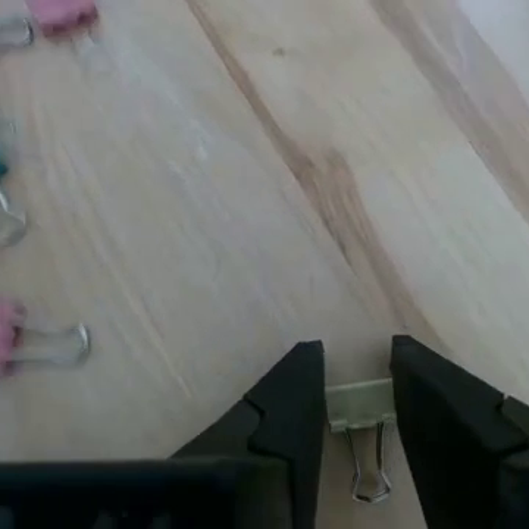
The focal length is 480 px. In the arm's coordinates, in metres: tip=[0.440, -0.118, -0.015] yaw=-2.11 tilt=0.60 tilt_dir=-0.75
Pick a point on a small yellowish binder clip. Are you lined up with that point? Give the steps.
Small yellowish binder clip: pixel (359, 407)
Where the gripper would land if lowered vertically: (353, 352)
Error right in the image ≈ 0.000 m
Error up in the image ≈ -0.013 m
Image right, in the arm's axes = (cos(yaw), sin(yaw)) = (cos(-2.11), sin(-2.11)) = (-0.513, -0.858)
Image up, in the arm's axes = (-sin(yaw), cos(yaw)) = (0.858, -0.513)
Move = error right × image right + error up × image up = 0.000 × (-0.513, -0.858) + (-0.013) × (0.858, -0.513) = (-0.011, 0.007) m
New position = tip + move = (0.440, -0.118) + (-0.011, 0.007) = (0.429, -0.111) m
Length of the move = √((-0.011)² + 0.007²) = 0.013 m
Lined up (within 0.02 m)? 0.013 < 0.02, so yes
